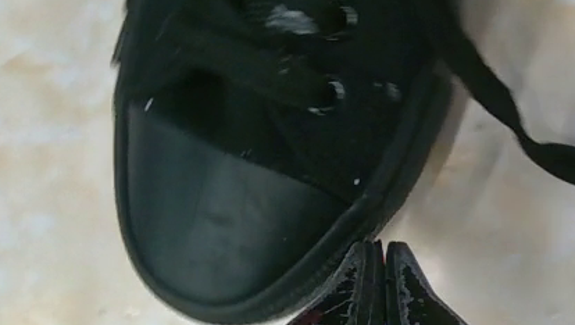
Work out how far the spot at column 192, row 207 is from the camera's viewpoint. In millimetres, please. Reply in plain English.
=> Seen from the camera, the spot at column 192, row 207 lies at a depth of 153 millimetres.
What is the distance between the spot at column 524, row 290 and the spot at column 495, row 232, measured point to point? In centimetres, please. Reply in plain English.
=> The spot at column 524, row 290 and the spot at column 495, row 232 sit about 1.8 centimetres from each other.
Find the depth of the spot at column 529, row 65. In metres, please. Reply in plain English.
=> From the lens, the spot at column 529, row 65 is about 0.151 metres away.
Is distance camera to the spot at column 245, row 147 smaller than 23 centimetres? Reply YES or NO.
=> YES
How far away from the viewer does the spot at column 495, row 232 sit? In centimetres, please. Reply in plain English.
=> Relative to the camera, the spot at column 495, row 232 sits at a depth of 16.1 centimetres.
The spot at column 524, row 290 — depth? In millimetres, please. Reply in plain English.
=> The camera is separated from the spot at column 524, row 290 by 159 millimetres.
